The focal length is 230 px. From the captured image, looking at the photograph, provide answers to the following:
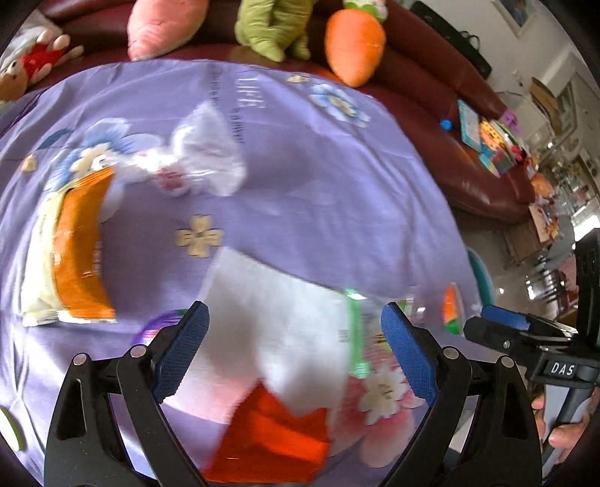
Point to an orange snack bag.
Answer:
(75, 255)

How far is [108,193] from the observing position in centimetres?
16.7

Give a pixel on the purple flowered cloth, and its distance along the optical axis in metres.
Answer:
(319,180), 0.260 metres

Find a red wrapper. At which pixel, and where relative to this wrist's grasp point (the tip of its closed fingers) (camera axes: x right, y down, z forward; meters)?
[274,438], offset (-0.011, 0.085, -0.028)

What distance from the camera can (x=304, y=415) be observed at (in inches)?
5.63

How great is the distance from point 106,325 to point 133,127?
228 millimetres

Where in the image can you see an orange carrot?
(353, 41)

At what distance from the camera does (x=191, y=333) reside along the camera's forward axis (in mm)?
90

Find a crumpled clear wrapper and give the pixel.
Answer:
(203,157)

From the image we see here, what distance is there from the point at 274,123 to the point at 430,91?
1.113 m

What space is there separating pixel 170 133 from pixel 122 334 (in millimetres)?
218

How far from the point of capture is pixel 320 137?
30.0cm

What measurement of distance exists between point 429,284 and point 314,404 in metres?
0.200

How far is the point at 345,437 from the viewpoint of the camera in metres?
0.145

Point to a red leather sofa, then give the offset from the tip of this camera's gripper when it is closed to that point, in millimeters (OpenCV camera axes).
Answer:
[450, 112], offset (918, -797, 813)

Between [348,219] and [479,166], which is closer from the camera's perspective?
[348,219]

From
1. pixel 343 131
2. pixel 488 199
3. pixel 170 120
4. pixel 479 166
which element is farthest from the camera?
pixel 479 166

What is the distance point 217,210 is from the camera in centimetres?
20.0

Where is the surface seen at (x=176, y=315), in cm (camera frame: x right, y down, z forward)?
(-8.5, 5.3, 14.7)

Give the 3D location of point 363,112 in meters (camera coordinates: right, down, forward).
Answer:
(0.143, -0.265, 0.396)

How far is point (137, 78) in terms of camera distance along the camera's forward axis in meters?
0.242

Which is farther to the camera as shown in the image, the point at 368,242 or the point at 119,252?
the point at 368,242

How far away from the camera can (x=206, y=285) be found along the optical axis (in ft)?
0.556
